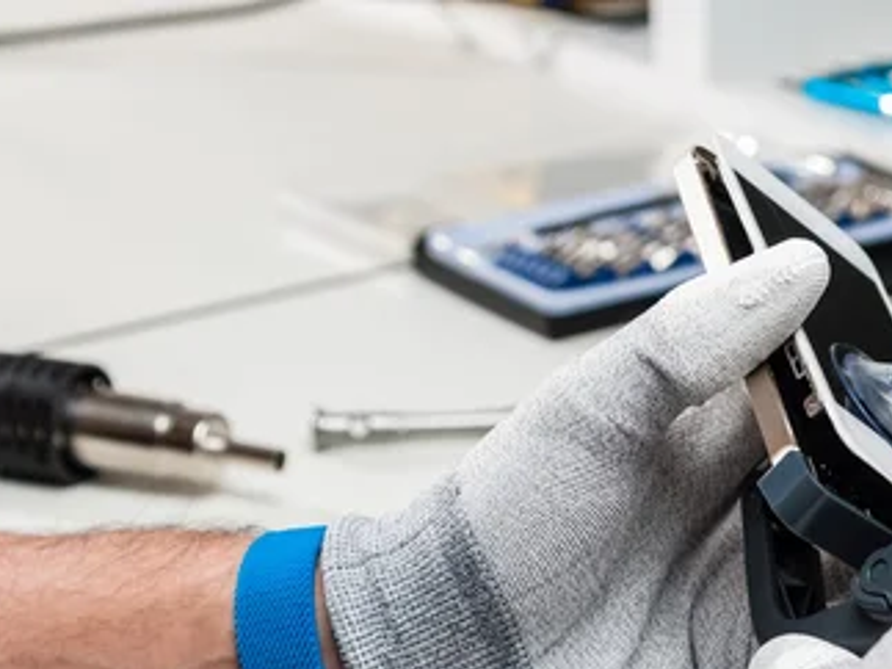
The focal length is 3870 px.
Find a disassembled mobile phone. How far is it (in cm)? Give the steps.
Position in the image: (821, 421)
Edges: (727, 139), (871, 642)
Size in pixels = sqrt((871 - 727)^2 + (642 - 139)^2) = 523 px
Real size: about 12.5 cm
Depth = focal length * real size / size in pixels = 3870 * 12.5 / 523 = 92.5 cm
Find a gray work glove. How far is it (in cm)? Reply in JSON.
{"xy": [575, 559], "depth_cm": 94.0}
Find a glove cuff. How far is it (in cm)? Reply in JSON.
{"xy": [434, 656], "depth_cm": 94.0}
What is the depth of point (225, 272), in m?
1.313
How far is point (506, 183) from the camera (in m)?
1.402
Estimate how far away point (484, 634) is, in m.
0.937
